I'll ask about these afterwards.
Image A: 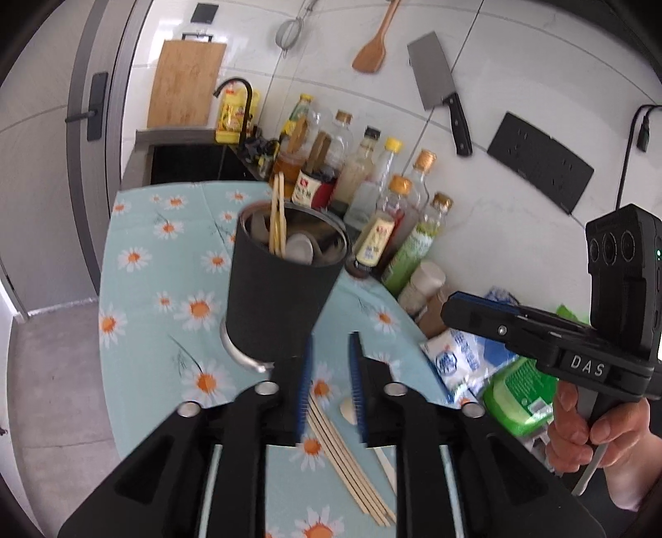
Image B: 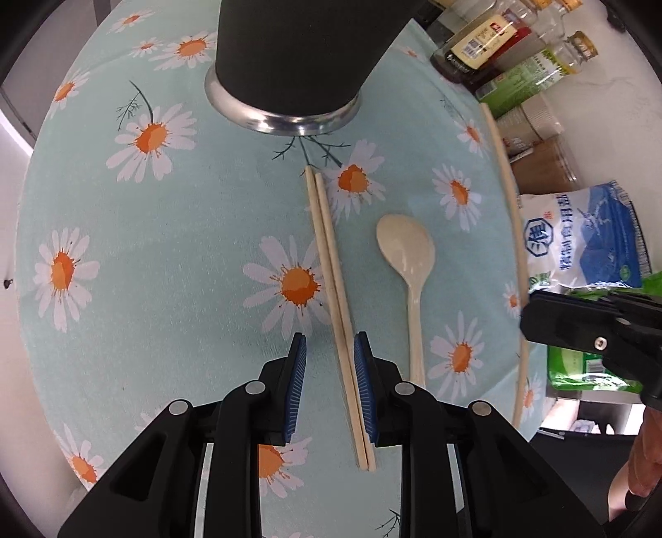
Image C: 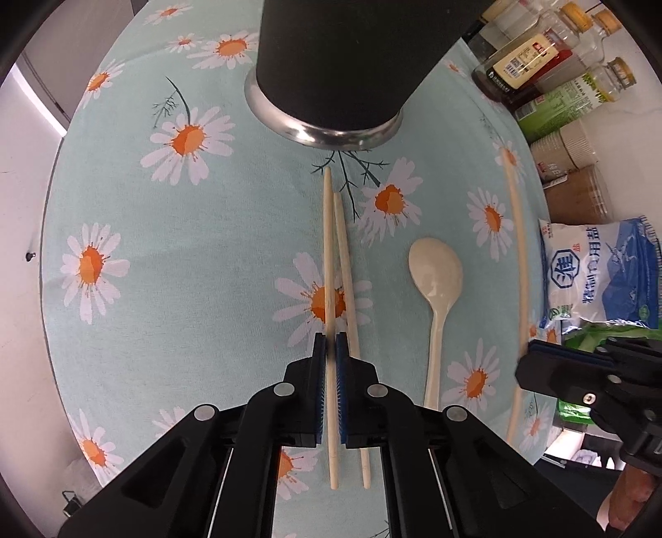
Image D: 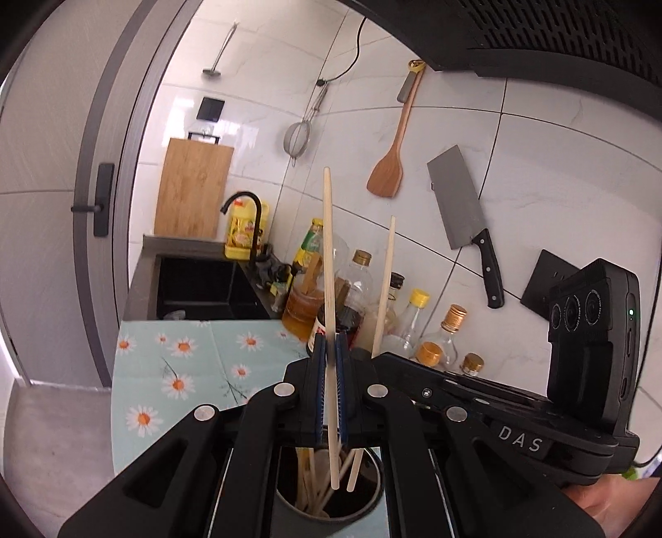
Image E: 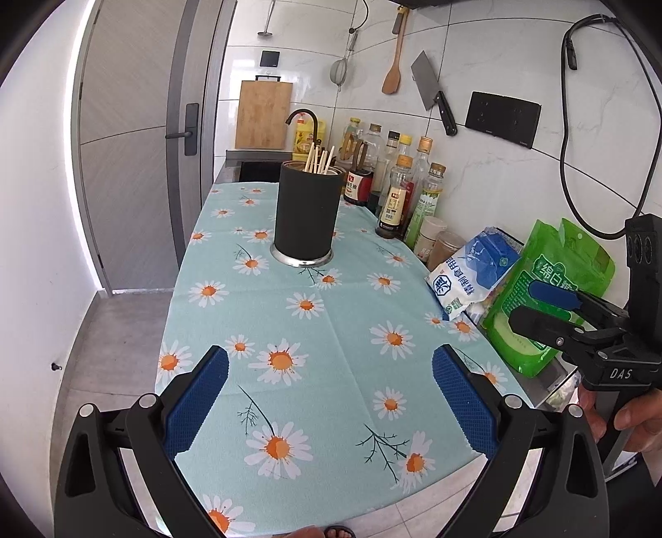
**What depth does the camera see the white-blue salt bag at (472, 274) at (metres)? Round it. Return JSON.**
{"estimate_m": 0.40}

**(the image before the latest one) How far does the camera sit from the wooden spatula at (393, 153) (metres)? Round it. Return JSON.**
{"estimate_m": 0.52}

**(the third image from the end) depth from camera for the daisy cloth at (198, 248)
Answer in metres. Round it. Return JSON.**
{"estimate_m": 0.12}

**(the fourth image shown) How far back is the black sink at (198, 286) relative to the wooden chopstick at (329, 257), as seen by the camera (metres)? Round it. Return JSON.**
{"estimate_m": 0.75}

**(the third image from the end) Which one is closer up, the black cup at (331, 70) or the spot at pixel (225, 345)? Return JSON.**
{"estimate": "black cup at (331, 70)"}

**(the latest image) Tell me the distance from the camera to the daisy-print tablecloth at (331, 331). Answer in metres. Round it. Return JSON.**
{"estimate_m": 0.33}

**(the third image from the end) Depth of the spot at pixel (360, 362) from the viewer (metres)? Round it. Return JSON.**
{"estimate_m": 0.10}

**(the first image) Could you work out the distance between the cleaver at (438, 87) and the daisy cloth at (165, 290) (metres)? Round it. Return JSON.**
{"estimate_m": 0.57}

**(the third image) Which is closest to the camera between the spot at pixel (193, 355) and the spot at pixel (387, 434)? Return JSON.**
{"estimate": "spot at pixel (387, 434)"}

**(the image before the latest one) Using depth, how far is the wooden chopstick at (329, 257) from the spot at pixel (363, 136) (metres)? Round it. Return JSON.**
{"estimate_m": 0.60}

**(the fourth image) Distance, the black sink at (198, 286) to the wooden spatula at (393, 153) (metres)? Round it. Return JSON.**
{"estimate_m": 0.82}

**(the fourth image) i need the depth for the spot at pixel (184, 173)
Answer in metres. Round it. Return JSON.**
{"estimate_m": 0.74}

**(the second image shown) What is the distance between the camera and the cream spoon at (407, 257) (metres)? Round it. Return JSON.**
{"estimate_m": 0.15}

